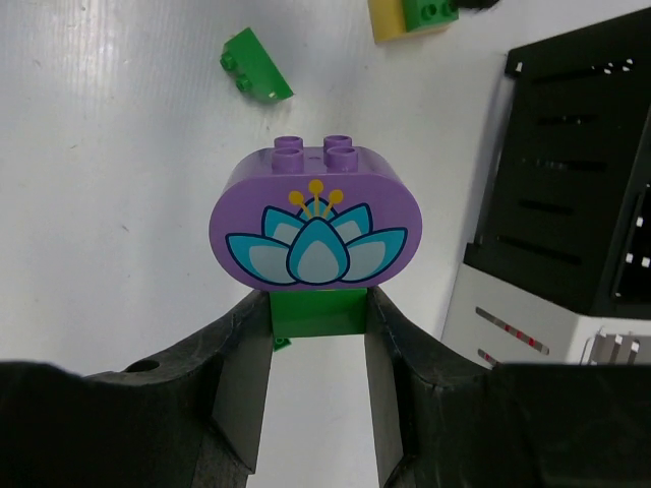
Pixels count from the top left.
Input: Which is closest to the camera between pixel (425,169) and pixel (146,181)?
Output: Pixel (146,181), I think.
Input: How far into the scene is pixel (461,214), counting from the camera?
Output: Its depth is about 35.7 centimeters.
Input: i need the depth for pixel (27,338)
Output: Looks like 26.8 centimeters.
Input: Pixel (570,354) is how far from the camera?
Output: Roughly 25.4 centimeters from the viewpoint.
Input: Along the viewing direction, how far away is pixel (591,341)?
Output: Depth: 25.5 centimeters.
